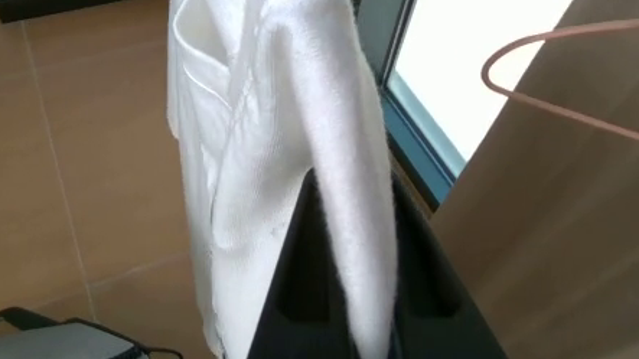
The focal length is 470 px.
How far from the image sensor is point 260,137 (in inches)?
4.80

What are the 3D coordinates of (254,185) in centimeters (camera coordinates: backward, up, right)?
(-13.4, -0.2, -1.9)

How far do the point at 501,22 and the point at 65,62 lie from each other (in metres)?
1.315

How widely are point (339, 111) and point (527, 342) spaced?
3.519 feet

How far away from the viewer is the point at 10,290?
1093 mm

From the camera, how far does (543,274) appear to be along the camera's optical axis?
832 millimetres

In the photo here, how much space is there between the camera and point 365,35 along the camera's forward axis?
4.501 ft

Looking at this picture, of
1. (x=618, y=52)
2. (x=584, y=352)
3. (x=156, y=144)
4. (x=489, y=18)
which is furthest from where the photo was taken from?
(x=156, y=144)

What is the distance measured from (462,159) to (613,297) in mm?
744

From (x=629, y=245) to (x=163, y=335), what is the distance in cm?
95.8

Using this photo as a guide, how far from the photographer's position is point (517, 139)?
76.5 cm

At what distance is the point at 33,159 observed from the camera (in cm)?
129.6

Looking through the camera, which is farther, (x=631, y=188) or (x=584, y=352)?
(x=584, y=352)

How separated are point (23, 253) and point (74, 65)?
66.0 cm

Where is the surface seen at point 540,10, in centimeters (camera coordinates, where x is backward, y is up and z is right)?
(-99.6, 35.8, 46.8)

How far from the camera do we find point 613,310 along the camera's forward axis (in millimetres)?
728

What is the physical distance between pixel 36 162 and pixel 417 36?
115.4cm

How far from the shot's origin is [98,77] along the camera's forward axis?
1.489 metres

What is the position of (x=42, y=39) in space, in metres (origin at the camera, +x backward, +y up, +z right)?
(-1.552, 0.469, -0.928)

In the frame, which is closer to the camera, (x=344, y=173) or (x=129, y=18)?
(x=344, y=173)

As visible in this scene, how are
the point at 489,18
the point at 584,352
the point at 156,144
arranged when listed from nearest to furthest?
the point at 584,352 < the point at 489,18 < the point at 156,144

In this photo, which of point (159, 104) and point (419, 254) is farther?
point (159, 104)

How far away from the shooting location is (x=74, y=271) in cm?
113.8
